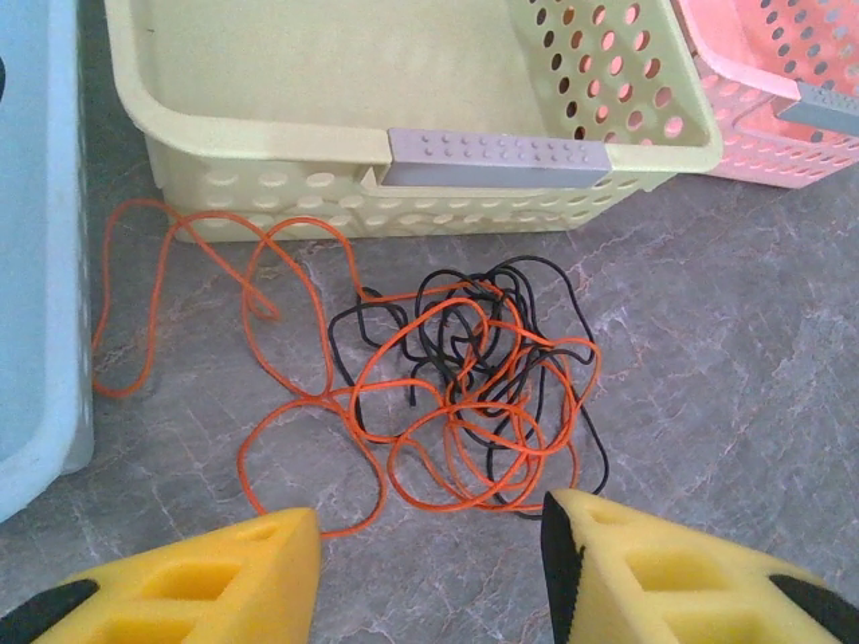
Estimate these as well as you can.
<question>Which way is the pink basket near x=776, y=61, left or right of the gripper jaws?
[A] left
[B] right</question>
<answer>B</answer>
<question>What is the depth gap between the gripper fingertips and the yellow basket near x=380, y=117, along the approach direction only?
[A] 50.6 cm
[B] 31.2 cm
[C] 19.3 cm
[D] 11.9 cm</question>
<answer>C</answer>
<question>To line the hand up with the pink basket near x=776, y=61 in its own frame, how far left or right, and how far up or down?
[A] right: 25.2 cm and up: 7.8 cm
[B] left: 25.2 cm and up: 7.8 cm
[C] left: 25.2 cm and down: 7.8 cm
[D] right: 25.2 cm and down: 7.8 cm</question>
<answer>A</answer>
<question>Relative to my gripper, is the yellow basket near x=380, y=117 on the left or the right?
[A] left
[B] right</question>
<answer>A</answer>
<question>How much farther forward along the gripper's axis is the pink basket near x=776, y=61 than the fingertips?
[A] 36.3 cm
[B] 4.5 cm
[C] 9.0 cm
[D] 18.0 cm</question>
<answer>A</answer>
